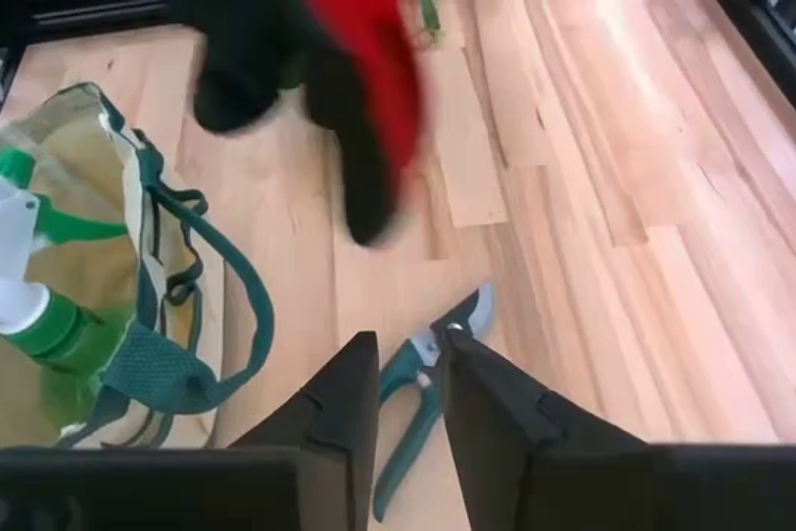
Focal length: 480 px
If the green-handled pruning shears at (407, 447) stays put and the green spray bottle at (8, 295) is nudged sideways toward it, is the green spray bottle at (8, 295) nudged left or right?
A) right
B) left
A
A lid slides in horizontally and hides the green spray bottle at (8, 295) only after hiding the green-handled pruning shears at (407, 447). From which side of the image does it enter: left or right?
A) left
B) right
B
